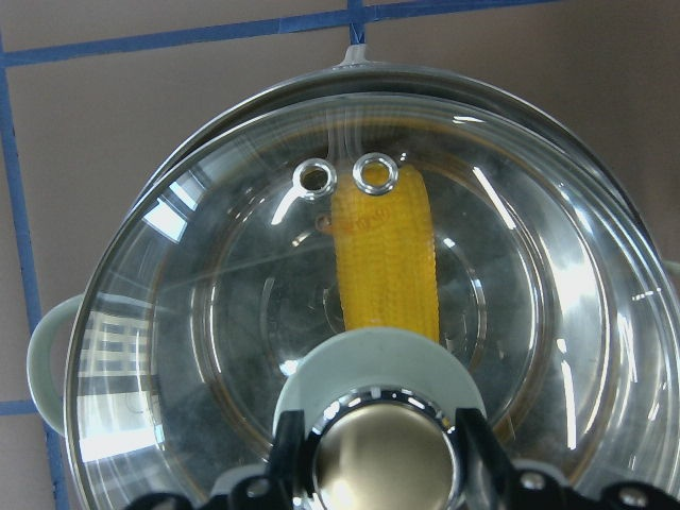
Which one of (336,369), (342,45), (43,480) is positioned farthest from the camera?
(43,480)

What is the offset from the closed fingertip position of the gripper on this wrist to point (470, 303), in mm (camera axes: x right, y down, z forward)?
(48, -35, 76)

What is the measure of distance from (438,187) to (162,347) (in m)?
0.145

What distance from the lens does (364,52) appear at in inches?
12.45

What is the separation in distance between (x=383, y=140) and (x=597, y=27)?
0.203 meters

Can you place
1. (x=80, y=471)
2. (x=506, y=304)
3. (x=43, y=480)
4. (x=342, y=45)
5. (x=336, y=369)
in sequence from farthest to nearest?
(x=43, y=480) → (x=342, y=45) → (x=506, y=304) → (x=80, y=471) → (x=336, y=369)

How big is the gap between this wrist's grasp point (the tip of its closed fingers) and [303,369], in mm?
33

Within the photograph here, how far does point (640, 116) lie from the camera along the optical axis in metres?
0.317

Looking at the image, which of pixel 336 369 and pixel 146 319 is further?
pixel 146 319

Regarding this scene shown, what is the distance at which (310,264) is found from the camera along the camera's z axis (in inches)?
9.29

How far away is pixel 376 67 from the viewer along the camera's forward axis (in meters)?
0.194

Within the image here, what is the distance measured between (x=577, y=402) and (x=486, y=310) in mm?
56

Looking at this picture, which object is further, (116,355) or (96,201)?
(96,201)

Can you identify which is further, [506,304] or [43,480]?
[43,480]

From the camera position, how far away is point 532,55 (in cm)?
31.6

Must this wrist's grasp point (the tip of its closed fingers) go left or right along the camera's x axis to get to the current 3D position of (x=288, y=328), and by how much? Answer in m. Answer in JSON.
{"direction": "left", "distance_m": 0.040}

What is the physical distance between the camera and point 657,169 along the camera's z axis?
0.319 m

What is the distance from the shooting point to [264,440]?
9.39 inches

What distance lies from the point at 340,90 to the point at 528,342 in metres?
0.143

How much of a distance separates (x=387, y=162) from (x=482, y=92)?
1.91 inches

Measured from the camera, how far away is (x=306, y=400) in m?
0.156

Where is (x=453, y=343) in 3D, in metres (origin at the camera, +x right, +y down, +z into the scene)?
(0.052, 0.045, 0.239)

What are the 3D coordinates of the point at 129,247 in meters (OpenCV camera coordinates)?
(-0.088, -0.002, 0.198)

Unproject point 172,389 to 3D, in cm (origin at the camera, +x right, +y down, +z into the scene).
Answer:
(-7.9, 6.3, 22.4)

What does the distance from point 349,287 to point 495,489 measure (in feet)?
0.417

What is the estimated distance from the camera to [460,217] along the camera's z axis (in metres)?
0.227

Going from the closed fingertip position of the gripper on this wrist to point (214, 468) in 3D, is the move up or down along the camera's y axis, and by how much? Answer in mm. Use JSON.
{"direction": "down", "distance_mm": 39}
